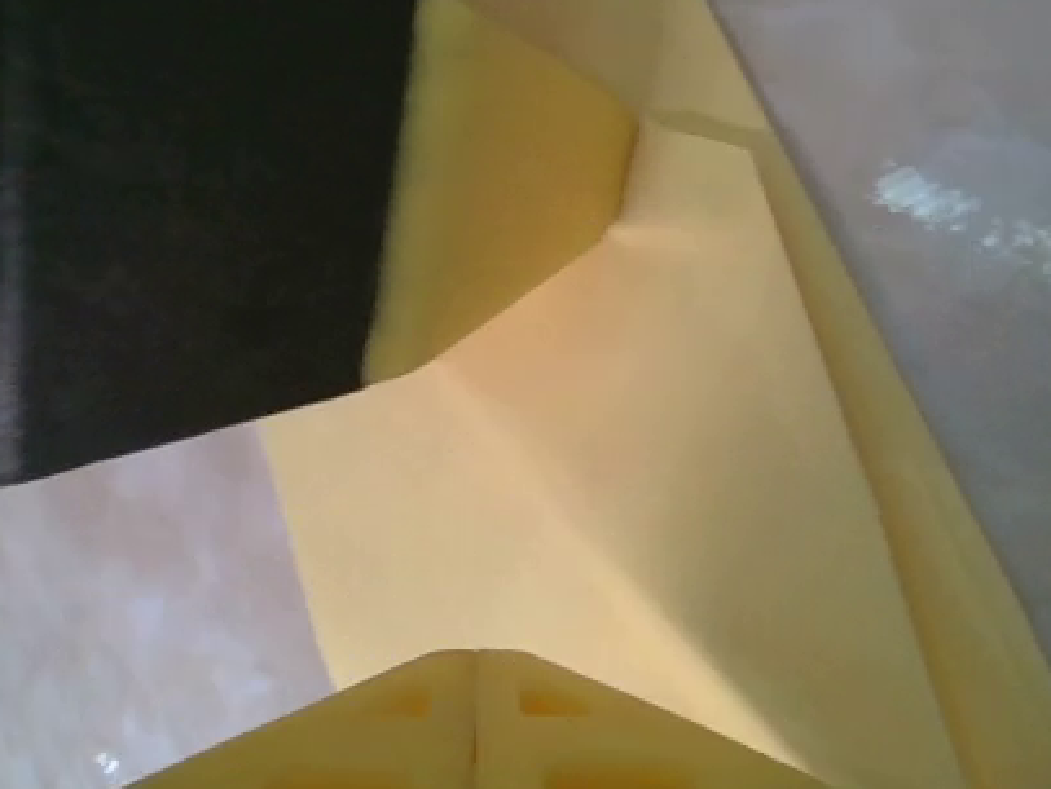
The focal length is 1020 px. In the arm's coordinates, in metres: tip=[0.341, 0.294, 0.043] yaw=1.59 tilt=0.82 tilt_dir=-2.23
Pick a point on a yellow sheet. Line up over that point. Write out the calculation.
Yellow sheet: pixel (671, 482)
Where the gripper would land: (651, 629)
Gap right in the picture ≈ 0.003 m
Gap up in the picture ≈ 0.018 m
Picture right, in the arm's axes = (cos(yaw), sin(yaw)) = (cos(1.59), sin(1.59)) = (-0.019, 1.000)
Picture up, in the arm's axes = (-sin(yaw), cos(yaw)) = (-1.000, -0.019)
Move = gap right × picture right + gap up × picture up = 0.003 × (-0.019, 1.000) + 0.018 × (-1.000, -0.019) = (-0.018, 0.003) m
New position = tip + move = (0.341, 0.294) + (-0.018, 0.003) = (0.323, 0.297) m
Distance to move = √((-0.018)² + 0.003²) = 0.018 m
Lined up before moving (within 0.02 m)? 0.018 < 0.02, so yes
